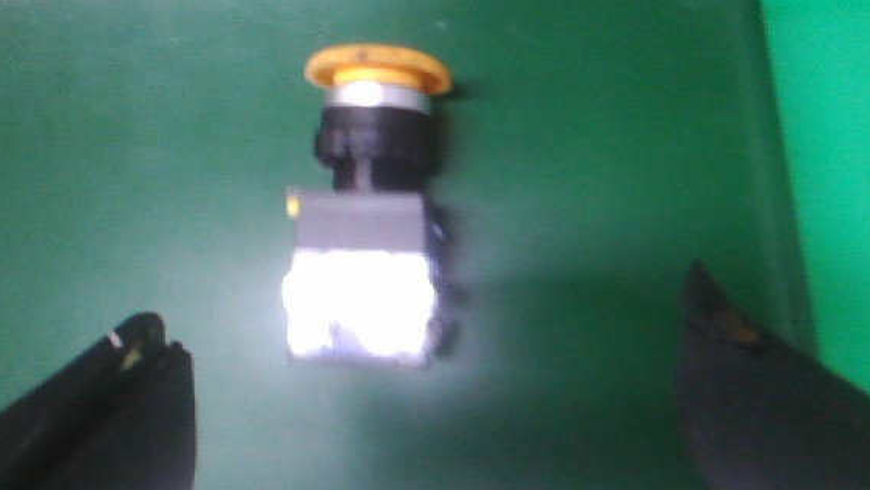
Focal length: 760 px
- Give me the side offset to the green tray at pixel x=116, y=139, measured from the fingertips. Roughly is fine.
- Left 9 cm.
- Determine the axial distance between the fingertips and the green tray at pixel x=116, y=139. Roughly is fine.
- 11 cm.
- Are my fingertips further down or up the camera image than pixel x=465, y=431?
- Up.
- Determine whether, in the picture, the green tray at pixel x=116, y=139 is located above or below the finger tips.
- Above.
